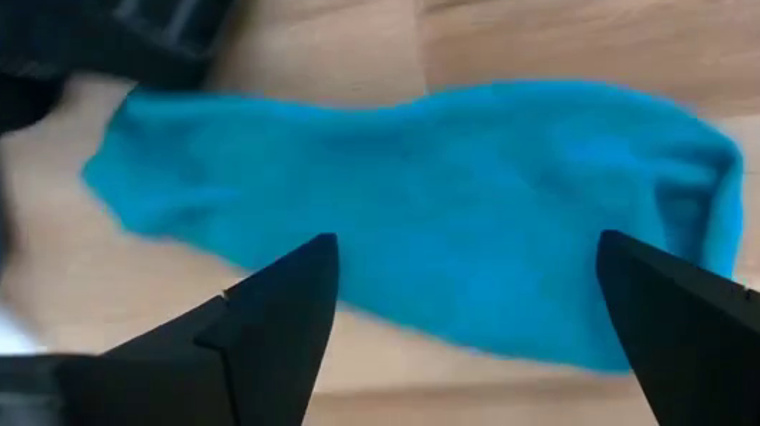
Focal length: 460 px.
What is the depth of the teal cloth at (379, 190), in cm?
11.0
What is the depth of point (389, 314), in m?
0.131
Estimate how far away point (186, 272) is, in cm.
14.4
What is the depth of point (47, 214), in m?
0.137
